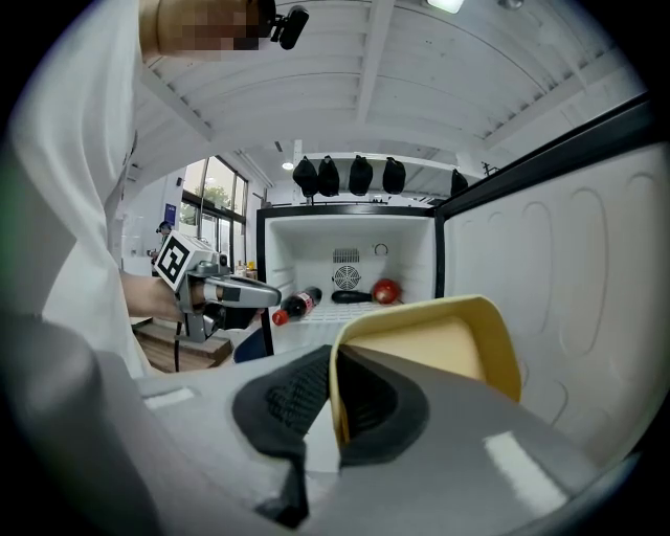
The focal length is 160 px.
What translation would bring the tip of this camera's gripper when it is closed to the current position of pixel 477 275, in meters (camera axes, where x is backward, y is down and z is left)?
(-0.086, -0.039, -0.221)

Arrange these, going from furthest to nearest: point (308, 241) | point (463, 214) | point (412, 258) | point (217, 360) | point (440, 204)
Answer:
point (217, 360), point (308, 241), point (412, 258), point (440, 204), point (463, 214)

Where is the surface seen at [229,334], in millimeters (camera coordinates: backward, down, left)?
(-1795, 919, 1440)

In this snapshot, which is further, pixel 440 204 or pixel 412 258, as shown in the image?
pixel 412 258

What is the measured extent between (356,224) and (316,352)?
1.075 feet

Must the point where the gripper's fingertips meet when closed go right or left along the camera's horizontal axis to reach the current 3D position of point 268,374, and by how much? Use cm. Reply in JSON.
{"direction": "left", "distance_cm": 2.5}

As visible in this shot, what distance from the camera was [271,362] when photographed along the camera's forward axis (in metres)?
0.074

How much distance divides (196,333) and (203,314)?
32mm

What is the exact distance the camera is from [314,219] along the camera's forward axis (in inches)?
12.62

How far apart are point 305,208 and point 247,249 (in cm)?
666.3

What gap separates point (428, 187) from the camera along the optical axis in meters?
1.392

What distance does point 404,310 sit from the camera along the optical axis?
119mm

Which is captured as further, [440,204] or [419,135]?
[419,135]

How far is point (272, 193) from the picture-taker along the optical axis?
6.214 metres

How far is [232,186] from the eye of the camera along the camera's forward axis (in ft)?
16.056

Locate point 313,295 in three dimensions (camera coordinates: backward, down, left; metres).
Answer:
(-0.442, 0.084, 0.066)

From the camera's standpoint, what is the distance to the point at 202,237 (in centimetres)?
379.7

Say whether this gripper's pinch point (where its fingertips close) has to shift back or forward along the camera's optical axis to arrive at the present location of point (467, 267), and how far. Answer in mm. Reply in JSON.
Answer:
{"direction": "forward", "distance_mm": 108}

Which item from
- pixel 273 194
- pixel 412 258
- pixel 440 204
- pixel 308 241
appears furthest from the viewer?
pixel 273 194

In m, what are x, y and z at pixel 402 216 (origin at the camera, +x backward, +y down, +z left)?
(-0.323, -0.110, -0.144)

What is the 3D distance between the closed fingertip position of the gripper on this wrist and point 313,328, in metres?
0.295

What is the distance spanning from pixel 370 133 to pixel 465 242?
2100 millimetres

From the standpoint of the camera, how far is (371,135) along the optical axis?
5.223ft

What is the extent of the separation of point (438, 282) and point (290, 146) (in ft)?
18.184

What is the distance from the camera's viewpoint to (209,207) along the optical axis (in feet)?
12.714

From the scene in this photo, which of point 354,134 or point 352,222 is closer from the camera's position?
point 352,222

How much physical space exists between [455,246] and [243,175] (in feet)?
24.154
